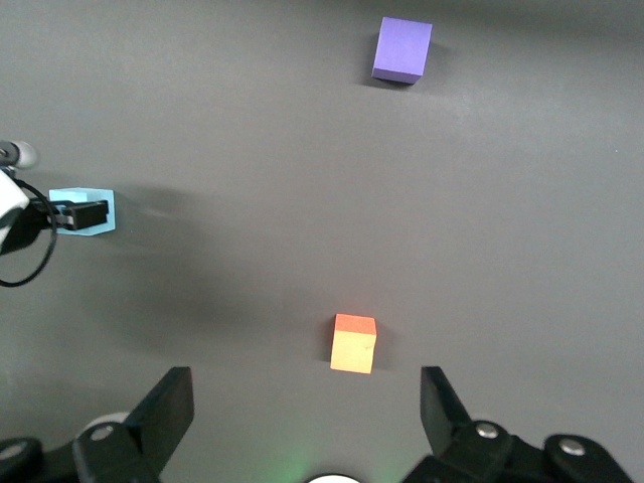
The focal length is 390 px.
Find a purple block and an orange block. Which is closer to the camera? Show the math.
Purple block: at (404, 40), depth: about 47.2 cm
Orange block: at (354, 336), depth: about 55.5 cm
Depths: 47.2 < 55.5
Closer: purple block
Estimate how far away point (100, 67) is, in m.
0.557
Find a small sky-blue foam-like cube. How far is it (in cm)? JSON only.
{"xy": [78, 195], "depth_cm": 55.0}
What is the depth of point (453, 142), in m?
0.548
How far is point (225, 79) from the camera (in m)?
0.549
